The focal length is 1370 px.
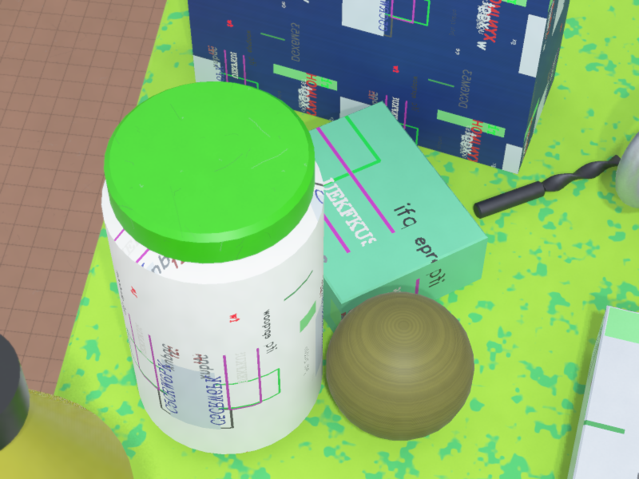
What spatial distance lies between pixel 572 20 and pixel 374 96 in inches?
5.03

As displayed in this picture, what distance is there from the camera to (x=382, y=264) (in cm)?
55.0

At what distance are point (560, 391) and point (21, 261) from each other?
3.567 ft

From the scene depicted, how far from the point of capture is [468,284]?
581 mm

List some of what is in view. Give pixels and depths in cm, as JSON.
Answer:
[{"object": "box", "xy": [388, 216], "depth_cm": 56.4}, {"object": "jar", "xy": [219, 262], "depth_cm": 43.1}]

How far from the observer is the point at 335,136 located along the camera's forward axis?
590mm

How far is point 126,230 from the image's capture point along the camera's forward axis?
1.434 feet

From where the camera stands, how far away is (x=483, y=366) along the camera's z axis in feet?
1.828

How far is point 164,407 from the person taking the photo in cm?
51.3

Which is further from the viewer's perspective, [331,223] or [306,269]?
[331,223]

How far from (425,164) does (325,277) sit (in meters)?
0.073

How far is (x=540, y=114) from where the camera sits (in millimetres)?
637

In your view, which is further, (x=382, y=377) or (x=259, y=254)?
(x=382, y=377)

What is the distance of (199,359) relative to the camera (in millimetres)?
472

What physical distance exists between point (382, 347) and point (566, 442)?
9.2 cm

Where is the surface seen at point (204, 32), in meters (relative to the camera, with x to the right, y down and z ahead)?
(-0.052, -0.094, 0.621)

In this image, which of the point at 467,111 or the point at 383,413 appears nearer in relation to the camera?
the point at 383,413

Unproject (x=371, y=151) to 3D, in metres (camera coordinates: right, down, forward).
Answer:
(0.022, -0.038, 0.585)
